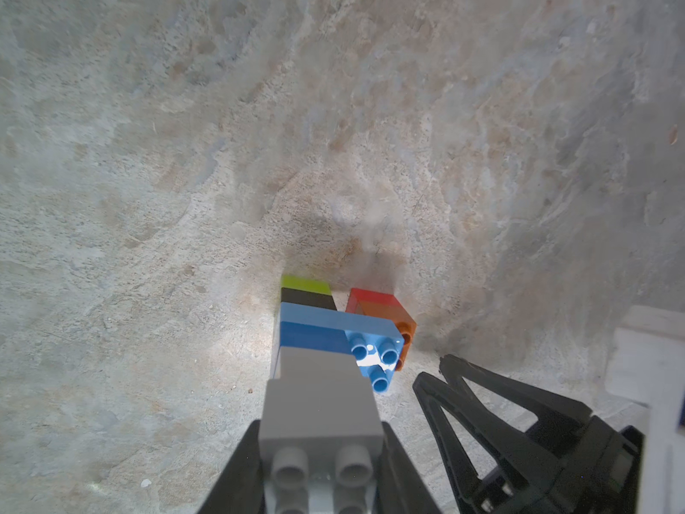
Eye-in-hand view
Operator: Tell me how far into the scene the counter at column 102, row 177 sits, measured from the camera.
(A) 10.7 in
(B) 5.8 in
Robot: (B)
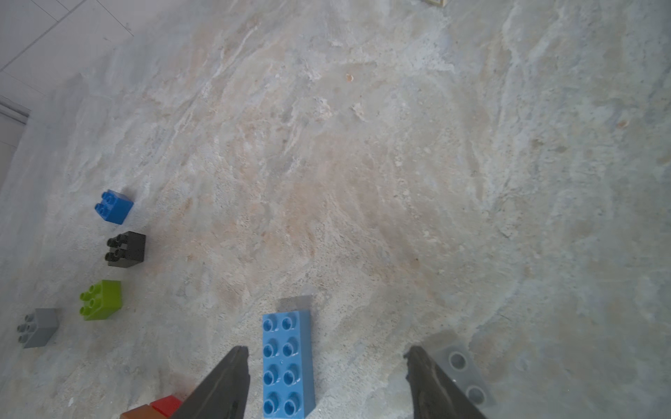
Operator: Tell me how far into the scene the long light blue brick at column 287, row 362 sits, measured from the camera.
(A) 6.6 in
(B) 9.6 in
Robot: (A)
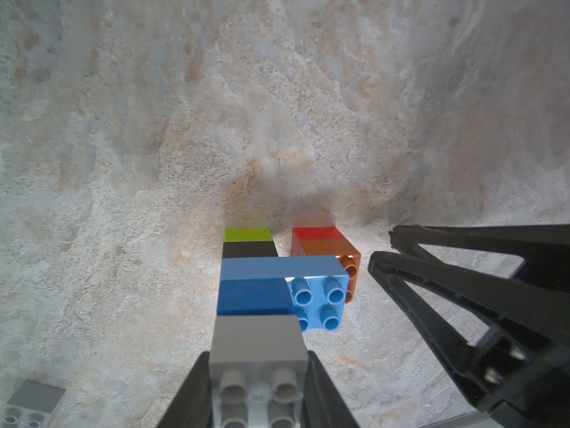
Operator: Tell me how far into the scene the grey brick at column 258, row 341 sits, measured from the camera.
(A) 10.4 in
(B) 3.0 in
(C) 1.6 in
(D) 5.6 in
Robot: (B)
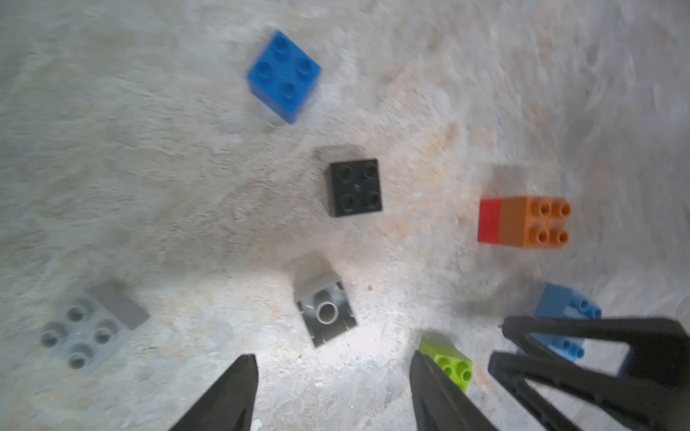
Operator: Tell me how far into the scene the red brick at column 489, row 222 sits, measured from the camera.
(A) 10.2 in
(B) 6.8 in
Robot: (B)
